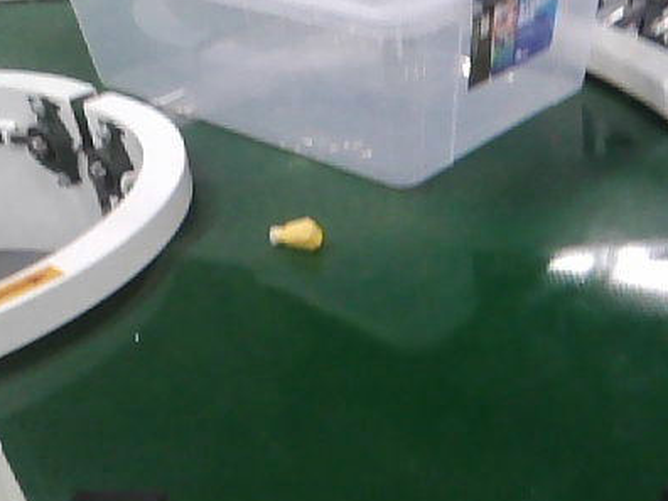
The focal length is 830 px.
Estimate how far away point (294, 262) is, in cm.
68.9
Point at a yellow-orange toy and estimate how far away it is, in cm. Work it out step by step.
Pixel: (299, 235)
Endpoints: (269, 233), (323, 233)
Span in the image = 323 - 269 = 54 px
True span ~ 4.8 cm
Depth = focal length * true span / span in the image = 830 * 4.8 / 54 = 73.8 cm
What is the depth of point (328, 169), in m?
0.83
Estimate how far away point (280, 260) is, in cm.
69.3
